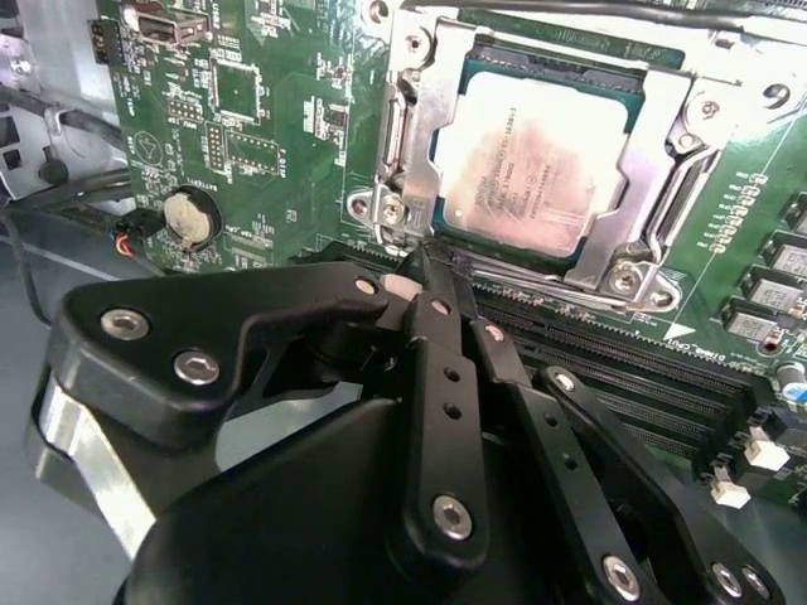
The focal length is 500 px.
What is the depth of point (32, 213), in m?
0.223
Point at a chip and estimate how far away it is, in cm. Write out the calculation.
Position in the image: (527, 151)
Edges: (436, 140), (622, 187)
Span in pixels = √((622 - 436)² + (187 - 140)²) = 192 px
Actual span ≈ 4.9 cm
Distance from the camera = focal length × actual span / span in pixels = 500 × 4.9 / 192 = 12.8 cm
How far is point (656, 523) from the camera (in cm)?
9.0
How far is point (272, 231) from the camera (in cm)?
17.9
